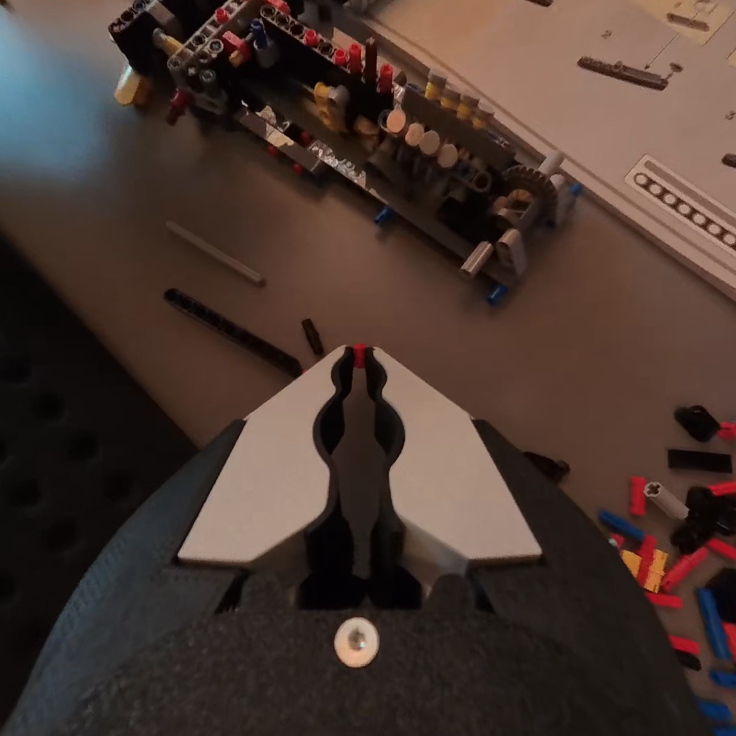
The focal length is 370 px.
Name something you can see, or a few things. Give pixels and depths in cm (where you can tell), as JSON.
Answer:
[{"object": "model", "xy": [352, 108], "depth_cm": 17.8}, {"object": "small red pin", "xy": [358, 358]}, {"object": "black beam", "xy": [229, 331], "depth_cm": 16.4}, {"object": "grey axle", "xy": [215, 253], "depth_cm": 17.5}]

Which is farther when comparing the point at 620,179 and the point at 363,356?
the point at 620,179

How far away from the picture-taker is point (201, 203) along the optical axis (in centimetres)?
18.7

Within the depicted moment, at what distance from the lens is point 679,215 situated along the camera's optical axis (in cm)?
18.2

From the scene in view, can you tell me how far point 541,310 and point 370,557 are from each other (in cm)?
13.4

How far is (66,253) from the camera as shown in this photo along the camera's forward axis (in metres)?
0.181

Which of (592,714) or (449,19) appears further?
(449,19)

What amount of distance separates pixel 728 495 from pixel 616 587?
0.142 metres

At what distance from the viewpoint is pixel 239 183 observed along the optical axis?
0.623 feet

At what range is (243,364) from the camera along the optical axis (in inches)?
6.59

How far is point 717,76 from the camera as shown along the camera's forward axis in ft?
0.659

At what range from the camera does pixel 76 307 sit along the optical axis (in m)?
0.174

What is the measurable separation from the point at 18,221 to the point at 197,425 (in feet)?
0.460

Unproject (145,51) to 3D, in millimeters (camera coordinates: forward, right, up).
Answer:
(190, -110, 156)

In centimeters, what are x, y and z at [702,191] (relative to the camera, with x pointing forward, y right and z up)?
(18.5, 16.1, 8.4)

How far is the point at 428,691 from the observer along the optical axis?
0.043 meters

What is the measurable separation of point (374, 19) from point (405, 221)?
0.390 feet

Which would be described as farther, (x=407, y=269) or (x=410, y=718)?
(x=407, y=269)
